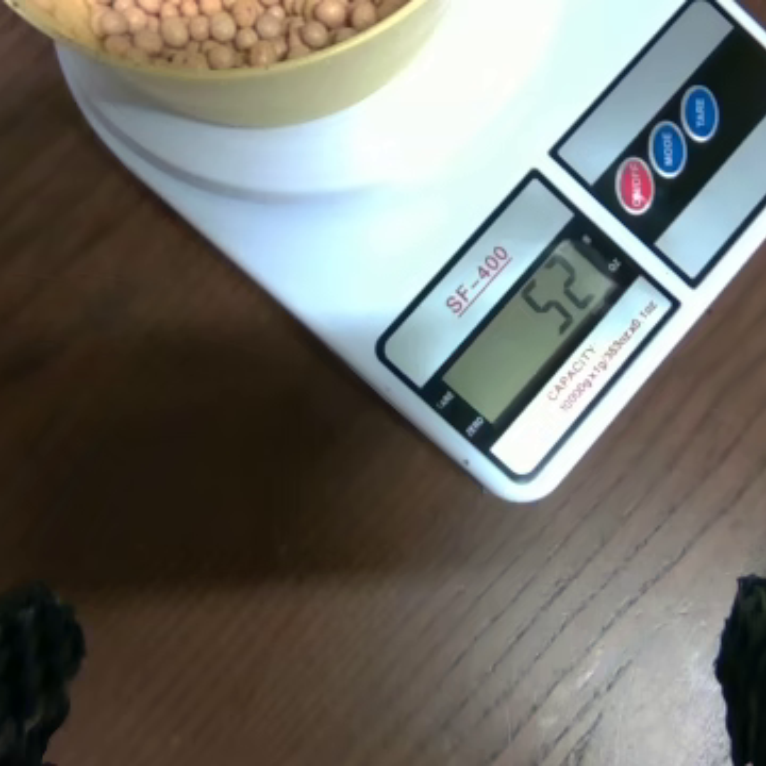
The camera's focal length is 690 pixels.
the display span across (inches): 0.7
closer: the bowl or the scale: bowl
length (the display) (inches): 2.0
